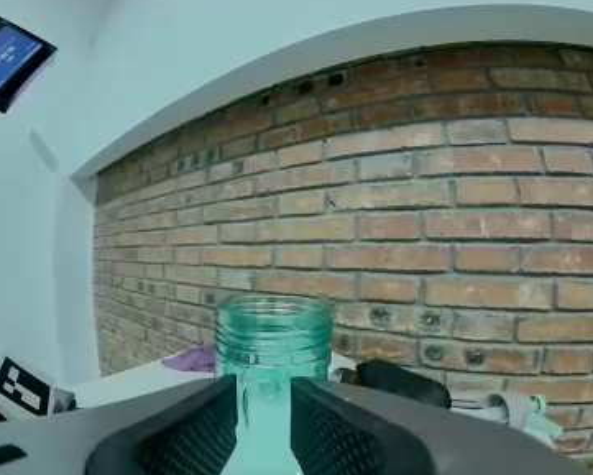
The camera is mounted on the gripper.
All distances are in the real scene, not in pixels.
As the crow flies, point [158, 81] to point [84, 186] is 81.2 cm.
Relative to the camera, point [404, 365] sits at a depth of 43.1 cm.
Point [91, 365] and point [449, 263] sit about 157.6 cm from each other.
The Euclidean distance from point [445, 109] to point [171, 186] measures 77.9 cm.
